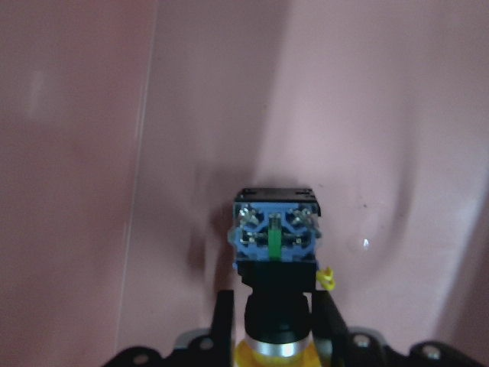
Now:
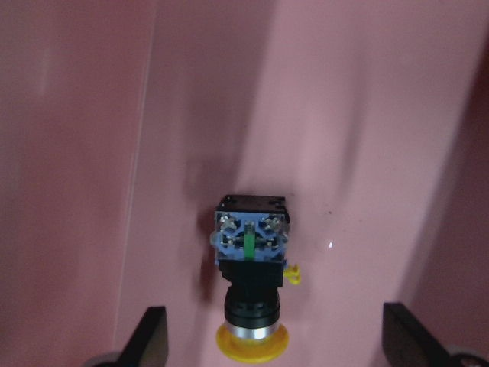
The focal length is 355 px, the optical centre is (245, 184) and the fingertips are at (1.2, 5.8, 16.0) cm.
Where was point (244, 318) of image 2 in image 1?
[269, 331]
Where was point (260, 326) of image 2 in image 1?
[288, 340]
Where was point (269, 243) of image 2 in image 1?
[298, 240]
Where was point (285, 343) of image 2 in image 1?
[317, 362]
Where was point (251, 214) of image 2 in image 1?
[277, 204]
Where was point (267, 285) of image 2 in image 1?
[297, 291]
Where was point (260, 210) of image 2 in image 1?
[287, 200]
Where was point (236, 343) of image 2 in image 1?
[260, 362]
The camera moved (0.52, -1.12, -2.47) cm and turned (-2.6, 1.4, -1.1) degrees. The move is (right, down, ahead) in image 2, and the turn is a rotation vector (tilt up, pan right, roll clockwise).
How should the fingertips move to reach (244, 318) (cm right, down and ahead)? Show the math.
Same point in image 1: (269, 331)
Lens distortion: small
Corrected for the turn = (269, 331) rotated by (2.6, -1.4, 1.1) degrees = (257, 313)
Shift in x = 257 - 244 = 13 px
Pixels from centre = 257 - 245 = 12 px
Depth = (focal length * move right - pixels from centre * move ahead) / shift = (355 * 0.52 - 12 * (-2.47)) / 13 = (184.6 - (-29.64)) / 13 = 214.24 / 13 = 16.5 cm
Right of the camera = (x - centre x) * depth / focal length = (244 - 245) * 16.5 / 355 = 0.0 cm
Down from the camera = (y - centre y) * depth / focal length = (318 - 184) * 16.5 / 355 = 6.2 cm
From the fingertips = (right, down, depth) - fingertips = (0.0, 6.2, 16.5) - (1.2, 5.8, 16.0) = (-1.2, 0.4, 0.5) cm
Between the fingers? yes
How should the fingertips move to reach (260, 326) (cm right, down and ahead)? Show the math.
Same point in image 1: (288, 340)
Lens distortion: small
Corrected for the turn = (288, 340) rotated by (2.6, -1.4, 1.1) degrees = (276, 321)
Shift in x = 276 - 260 = 16 px
Pixels from centre = 276 - 245 = 31 px
Depth = (focal length * move right - pixels from centre * move ahead) / shift = (355 * 0.52 - 31 * (-2.47)) / 16 = (184.6 - (-76.57)) / 16 = 261.17 / 16 = 16.3 cm
Right of the camera = (x - centre x) * depth / focal length = (260 - 245) * 16.3 / 355 = 0.7 cm
Down from the camera = (y - centre y) * depth / focal length = (326 - 184) * 16.3 / 355 = 6.5 cm
From the fingertips = (right, down, depth) - fingertips = (0.7, 6.5, 16.3) - (1.2, 5.8, 16.0) = (-0.5, 0.7, 0.3) cm
Between the fingers? yes
